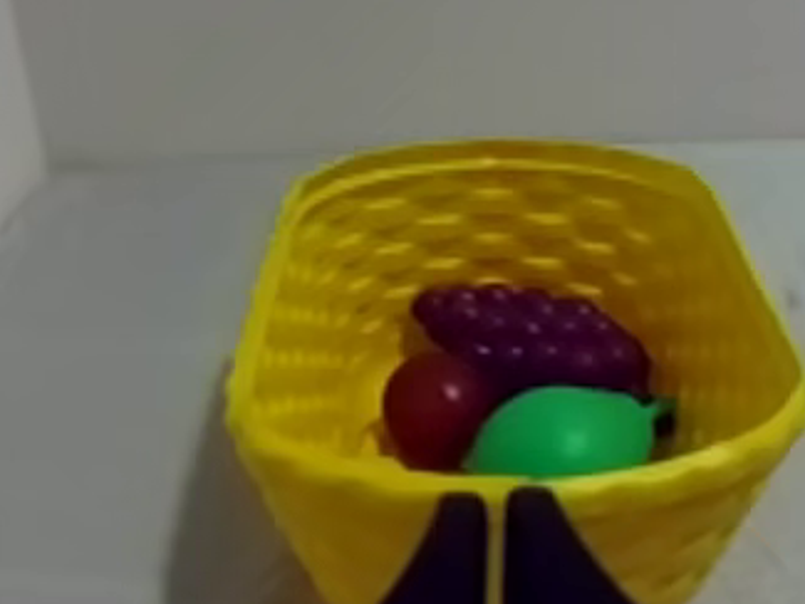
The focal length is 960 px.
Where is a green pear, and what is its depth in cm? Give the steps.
Position in the image: (565, 431)
Endpoints: (479, 433), (652, 433)
Size in the image = 652 - 479 = 173 px
Real size ≈ 6.9 cm
Distance = focal length · real size / size in the image = 960 · 6.9 / 173 = 38.3 cm
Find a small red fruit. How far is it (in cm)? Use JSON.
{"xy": [434, 404], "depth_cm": 38.5}
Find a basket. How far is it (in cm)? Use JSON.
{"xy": [360, 533], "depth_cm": 26.7}
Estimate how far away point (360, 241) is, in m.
0.441
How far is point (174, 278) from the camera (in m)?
0.561
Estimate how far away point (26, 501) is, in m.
0.403
